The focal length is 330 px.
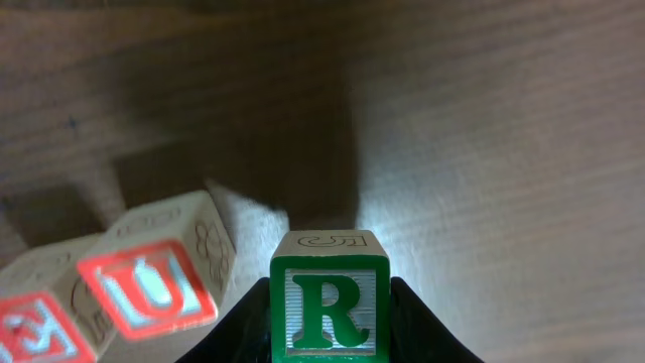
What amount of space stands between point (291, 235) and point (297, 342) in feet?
0.098

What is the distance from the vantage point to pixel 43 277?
0.094 m

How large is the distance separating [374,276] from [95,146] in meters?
0.095

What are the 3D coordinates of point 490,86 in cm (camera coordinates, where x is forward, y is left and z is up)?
(10.6, -5.4, 3.1)

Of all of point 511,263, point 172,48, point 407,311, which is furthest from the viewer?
point 511,263

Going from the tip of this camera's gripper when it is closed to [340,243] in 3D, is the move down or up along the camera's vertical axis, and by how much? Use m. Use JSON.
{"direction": "up", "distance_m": 0.017}

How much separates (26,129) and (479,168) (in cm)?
14.9

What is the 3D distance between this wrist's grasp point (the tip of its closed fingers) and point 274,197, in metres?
0.039

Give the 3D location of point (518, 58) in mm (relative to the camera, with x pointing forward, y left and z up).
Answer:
(104, -62, 39)

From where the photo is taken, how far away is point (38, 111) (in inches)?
3.88

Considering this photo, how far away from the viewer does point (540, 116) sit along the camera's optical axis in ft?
0.366

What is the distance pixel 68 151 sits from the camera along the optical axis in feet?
0.340

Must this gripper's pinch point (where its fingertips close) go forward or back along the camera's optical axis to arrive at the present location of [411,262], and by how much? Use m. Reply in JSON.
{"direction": "forward", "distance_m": 0.035}

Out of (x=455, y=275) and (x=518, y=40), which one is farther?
(x=455, y=275)

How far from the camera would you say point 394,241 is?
0.126 meters

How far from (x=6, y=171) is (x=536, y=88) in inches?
6.90

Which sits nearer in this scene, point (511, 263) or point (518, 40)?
point (518, 40)

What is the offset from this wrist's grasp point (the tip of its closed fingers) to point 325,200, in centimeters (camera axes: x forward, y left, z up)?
(2.2, -0.1, 2.7)

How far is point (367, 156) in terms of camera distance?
0.112 meters

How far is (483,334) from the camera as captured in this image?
14.9 cm

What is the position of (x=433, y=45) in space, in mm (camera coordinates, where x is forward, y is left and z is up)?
(100, -33, 42)

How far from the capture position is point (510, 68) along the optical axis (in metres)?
0.104

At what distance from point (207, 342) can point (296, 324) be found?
0.074ft

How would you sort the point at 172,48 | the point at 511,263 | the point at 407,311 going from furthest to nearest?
the point at 511,263, the point at 172,48, the point at 407,311

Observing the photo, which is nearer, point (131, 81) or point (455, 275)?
point (131, 81)

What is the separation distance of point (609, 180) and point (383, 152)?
0.294 ft

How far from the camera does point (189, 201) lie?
4.21 inches
